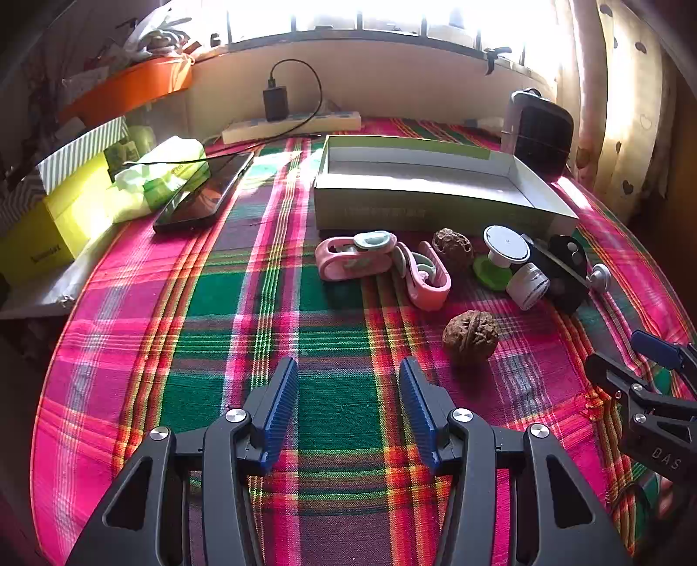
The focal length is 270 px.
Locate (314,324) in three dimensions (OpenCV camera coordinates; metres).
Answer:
(-0.019, 0.016, 0.146)

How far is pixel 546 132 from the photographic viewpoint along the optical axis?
249mm

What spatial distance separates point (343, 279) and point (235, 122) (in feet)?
1.78

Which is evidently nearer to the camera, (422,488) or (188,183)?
(422,488)

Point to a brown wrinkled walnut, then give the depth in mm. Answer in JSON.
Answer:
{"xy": [453, 245], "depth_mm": 152}

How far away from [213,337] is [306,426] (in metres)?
0.07

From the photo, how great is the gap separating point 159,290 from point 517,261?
0.24m

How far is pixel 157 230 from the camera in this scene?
20.6cm

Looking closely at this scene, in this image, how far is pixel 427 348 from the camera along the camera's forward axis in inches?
5.29

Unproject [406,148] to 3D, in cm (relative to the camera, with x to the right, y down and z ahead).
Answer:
(6.7, -17.2, 27.4)

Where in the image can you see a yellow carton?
[57,217]

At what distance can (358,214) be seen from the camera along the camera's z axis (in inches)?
7.38

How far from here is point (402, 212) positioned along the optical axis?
185mm

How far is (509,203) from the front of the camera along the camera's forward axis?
0.17 meters

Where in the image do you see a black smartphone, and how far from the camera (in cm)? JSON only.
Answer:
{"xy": [204, 191], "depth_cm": 26.1}

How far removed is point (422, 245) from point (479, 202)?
61 millimetres

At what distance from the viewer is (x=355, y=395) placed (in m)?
0.12

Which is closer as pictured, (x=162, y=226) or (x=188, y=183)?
(x=162, y=226)

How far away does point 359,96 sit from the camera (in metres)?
0.47

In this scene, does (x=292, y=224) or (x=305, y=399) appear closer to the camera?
(x=305, y=399)
